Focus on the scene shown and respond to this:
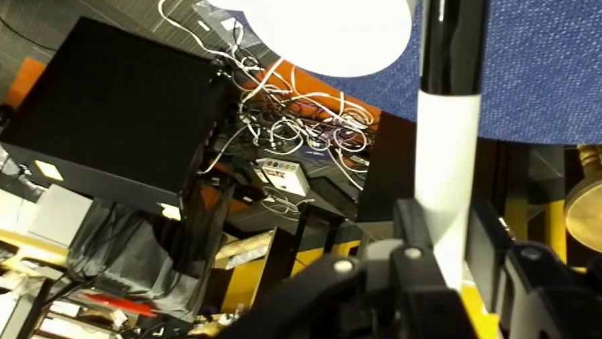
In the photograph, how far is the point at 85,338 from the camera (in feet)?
7.782

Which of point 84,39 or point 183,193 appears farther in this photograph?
point 84,39

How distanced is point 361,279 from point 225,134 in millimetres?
1841

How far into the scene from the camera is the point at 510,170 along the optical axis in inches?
52.00

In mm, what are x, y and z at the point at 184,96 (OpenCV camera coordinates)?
(-378, -238, 1670)

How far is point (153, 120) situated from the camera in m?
1.619

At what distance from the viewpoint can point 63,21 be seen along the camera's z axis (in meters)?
1.778

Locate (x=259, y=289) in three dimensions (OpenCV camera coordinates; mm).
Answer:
(-245, 719, 2985)

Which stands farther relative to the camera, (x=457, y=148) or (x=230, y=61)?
(x=230, y=61)

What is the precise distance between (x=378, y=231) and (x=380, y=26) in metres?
1.381

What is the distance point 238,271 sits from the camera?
368.1 cm

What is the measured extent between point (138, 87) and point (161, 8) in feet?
0.860

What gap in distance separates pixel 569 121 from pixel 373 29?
0.286m

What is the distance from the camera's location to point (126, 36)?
5.669 ft

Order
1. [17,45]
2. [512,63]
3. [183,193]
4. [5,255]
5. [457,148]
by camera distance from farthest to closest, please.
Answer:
[17,45] → [5,255] → [183,193] → [512,63] → [457,148]

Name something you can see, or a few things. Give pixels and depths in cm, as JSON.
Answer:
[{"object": "cup", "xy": [335, 3], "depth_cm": 24.1}]

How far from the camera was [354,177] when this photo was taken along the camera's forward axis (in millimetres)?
2179

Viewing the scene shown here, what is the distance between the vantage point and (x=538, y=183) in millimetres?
1796
